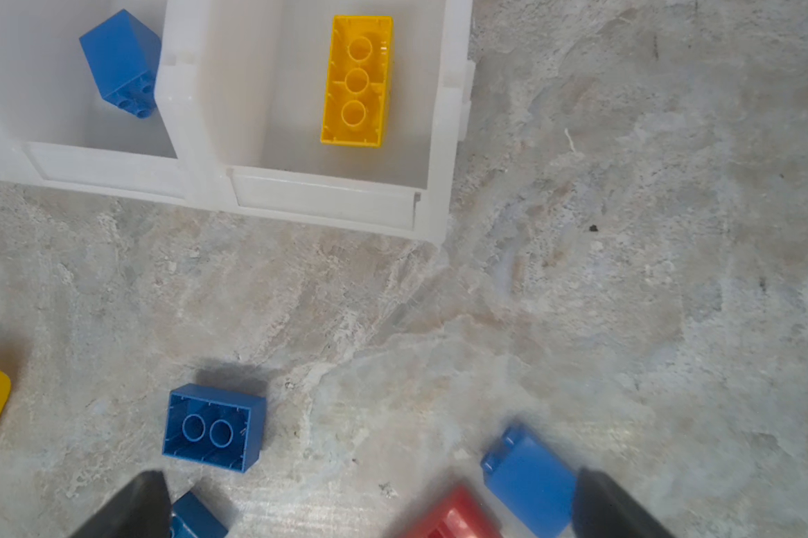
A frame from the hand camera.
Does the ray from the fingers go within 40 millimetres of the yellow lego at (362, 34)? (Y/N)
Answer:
N
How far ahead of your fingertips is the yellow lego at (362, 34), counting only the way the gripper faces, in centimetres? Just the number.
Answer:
20.4
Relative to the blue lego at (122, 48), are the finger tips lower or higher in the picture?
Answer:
lower
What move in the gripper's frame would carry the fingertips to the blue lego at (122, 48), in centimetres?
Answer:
left: 13.4, up: 5.6 and forward: 21.3
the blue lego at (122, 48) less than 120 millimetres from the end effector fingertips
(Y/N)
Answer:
N
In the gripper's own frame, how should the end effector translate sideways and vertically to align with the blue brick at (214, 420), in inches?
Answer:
left: 3.2 and down: 4.3
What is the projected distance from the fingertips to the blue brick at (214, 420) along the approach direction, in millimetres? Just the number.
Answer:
121
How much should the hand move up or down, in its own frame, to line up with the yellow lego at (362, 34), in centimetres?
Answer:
up: 6.4
